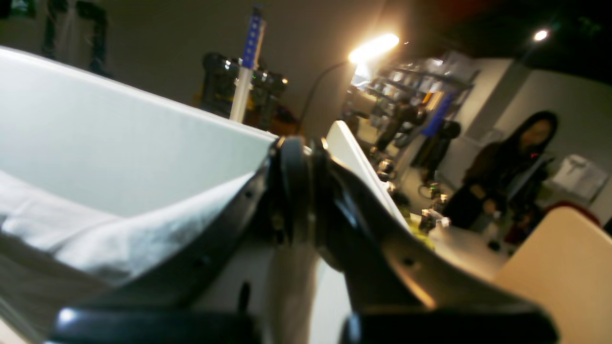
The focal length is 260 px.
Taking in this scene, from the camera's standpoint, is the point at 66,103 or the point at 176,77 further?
the point at 176,77

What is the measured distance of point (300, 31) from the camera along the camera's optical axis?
5.462ft

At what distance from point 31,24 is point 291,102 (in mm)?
1426

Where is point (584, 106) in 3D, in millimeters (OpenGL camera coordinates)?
(3384, 799, -3129)

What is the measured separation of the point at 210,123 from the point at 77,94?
22.1 centimetres

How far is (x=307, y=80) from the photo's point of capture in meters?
1.779

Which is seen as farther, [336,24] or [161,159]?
[336,24]

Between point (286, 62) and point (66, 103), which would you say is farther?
point (286, 62)

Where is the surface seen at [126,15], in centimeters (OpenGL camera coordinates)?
(-106.5, 93.3, -153.5)

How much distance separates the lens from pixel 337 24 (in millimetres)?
1682

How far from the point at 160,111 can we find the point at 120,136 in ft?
0.293

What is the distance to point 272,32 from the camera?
164.3cm

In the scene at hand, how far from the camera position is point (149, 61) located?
64.68 inches

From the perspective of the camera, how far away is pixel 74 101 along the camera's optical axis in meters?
0.441

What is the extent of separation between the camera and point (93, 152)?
477mm

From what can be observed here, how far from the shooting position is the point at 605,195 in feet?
8.439

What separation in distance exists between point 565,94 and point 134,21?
15.134ft

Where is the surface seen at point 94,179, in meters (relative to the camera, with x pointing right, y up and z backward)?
(-0.405, -0.014, -0.496)

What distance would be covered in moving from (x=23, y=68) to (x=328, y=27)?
5.222 ft

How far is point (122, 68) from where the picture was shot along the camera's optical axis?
64.29 inches

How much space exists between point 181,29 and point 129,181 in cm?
148.8
